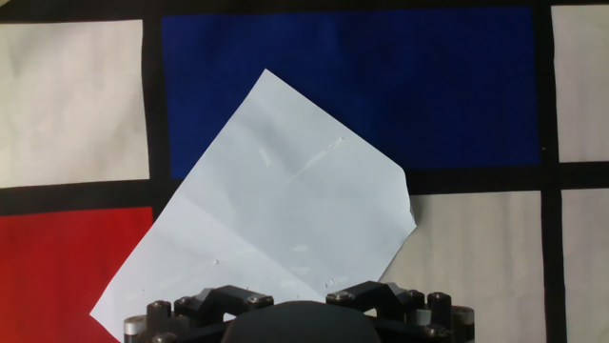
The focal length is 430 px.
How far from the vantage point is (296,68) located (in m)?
0.420

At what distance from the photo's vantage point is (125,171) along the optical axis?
417 mm

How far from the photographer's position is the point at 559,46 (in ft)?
1.392

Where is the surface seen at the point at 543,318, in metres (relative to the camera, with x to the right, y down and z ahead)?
(0.232, 0.148, 0.423)

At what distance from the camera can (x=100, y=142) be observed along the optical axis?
1.368ft

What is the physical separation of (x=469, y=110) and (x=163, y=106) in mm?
299

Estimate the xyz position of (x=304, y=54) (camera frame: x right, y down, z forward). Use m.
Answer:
(-0.003, -0.110, 0.420)

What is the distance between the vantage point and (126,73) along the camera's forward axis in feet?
1.370

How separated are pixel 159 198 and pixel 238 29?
7.15 inches

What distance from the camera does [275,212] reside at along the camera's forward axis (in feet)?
1.374

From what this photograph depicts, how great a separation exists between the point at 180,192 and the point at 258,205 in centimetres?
7.6

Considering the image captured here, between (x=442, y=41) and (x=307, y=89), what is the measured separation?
14.0cm

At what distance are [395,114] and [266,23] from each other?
6.06 inches

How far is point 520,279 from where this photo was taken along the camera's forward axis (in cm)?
42.3

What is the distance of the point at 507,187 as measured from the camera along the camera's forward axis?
42.3 centimetres

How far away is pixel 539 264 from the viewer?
0.423 metres

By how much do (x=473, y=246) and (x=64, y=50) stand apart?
44.0cm

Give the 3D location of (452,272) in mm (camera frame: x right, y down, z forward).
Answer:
(142, 102, 422)
